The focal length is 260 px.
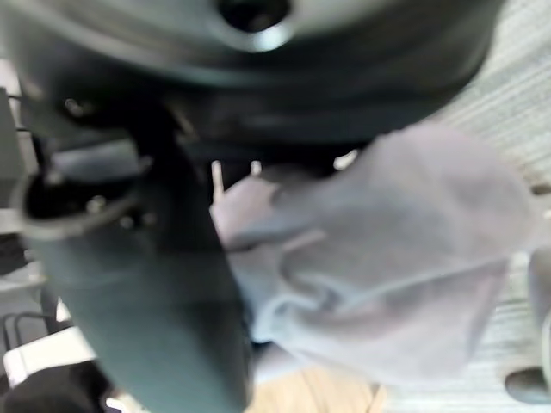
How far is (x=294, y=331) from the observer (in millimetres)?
91

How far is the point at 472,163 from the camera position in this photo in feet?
0.326

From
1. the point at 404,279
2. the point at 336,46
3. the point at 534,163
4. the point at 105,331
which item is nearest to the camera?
the point at 336,46

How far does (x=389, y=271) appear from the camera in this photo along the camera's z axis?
0.291 feet

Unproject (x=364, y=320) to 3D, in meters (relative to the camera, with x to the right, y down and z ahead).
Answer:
(0.031, 0.036, 0.090)

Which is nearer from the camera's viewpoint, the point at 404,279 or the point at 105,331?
the point at 105,331

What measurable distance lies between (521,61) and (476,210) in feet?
1.912

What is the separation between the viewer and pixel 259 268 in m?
0.087

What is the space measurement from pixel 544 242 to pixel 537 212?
12mm

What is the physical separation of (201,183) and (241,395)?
0.241 feet

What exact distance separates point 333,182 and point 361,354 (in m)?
0.062

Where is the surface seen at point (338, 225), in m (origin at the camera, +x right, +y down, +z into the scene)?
(0.022, 0.004, 0.090)

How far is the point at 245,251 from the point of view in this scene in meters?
0.090

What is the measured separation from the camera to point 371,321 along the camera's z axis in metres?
0.090

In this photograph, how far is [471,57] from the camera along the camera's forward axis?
0.059 m

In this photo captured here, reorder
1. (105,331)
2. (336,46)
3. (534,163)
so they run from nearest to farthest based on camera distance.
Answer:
(336,46)
(105,331)
(534,163)

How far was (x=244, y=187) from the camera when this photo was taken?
104mm

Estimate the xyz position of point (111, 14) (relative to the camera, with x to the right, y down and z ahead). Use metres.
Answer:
(-0.025, -0.031, 0.039)

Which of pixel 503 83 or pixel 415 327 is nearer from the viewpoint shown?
pixel 415 327

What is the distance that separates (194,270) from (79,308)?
1.08 inches

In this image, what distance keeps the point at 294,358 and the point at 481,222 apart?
0.088m

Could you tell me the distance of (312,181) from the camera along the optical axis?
93 mm

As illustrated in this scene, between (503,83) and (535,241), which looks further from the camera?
(503,83)
